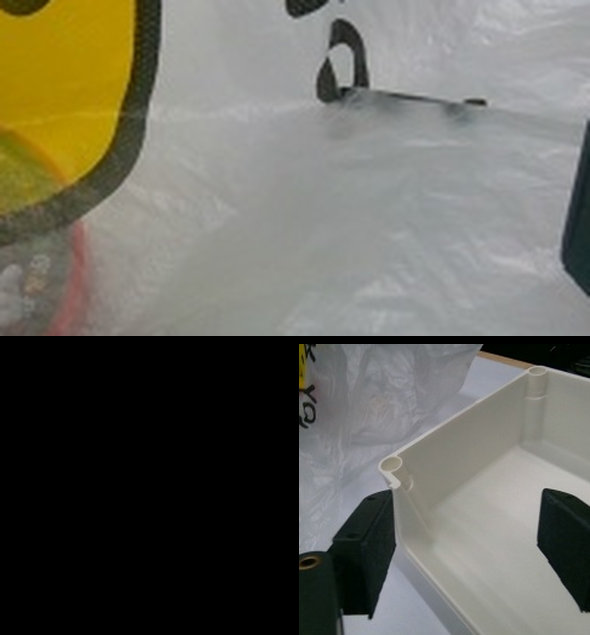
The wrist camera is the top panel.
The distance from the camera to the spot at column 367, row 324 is one hundred ninety-seven millimetres.
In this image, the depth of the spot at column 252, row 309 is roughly one hundred ninety-five millimetres.
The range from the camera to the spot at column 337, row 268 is two hundred five millimetres.
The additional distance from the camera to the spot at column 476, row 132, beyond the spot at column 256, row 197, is thirty-five millimetres.
